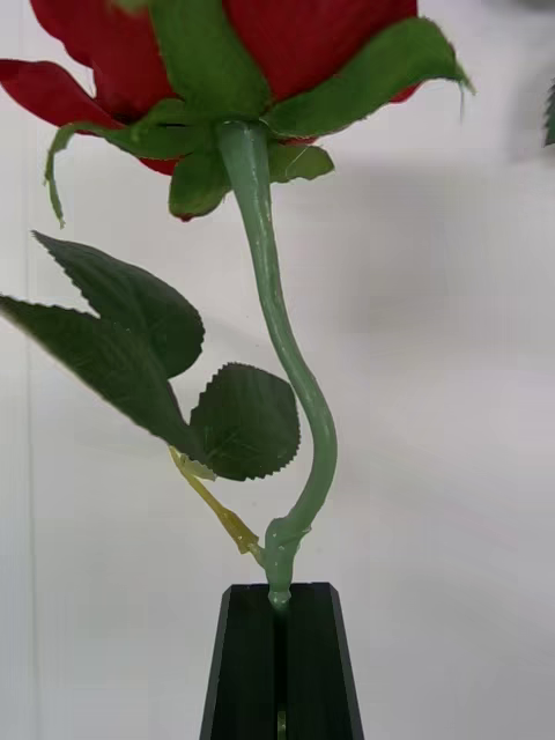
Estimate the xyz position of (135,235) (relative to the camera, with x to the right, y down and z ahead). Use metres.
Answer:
(-0.060, -0.060, 0.201)

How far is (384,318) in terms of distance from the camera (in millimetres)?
184

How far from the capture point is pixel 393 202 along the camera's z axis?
0.581 ft

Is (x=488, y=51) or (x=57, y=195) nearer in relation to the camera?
(x=488, y=51)

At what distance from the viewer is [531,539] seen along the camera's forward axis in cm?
18.4

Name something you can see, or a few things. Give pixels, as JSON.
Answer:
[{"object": "rose", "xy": [232, 47]}]

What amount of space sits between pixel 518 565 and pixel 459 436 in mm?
60

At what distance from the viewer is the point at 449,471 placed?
187 mm

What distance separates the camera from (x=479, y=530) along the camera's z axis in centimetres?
18.7

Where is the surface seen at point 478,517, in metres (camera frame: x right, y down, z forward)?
(0.085, 0.060, 0.187)

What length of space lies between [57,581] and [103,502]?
0.181ft

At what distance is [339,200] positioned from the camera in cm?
18.1

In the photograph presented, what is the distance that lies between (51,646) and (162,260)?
0.213m

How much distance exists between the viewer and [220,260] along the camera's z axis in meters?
0.194

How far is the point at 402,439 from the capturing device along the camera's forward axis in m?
0.189

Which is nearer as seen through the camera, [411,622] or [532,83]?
[532,83]

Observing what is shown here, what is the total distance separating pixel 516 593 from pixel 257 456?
0.149m

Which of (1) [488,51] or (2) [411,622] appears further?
(2) [411,622]
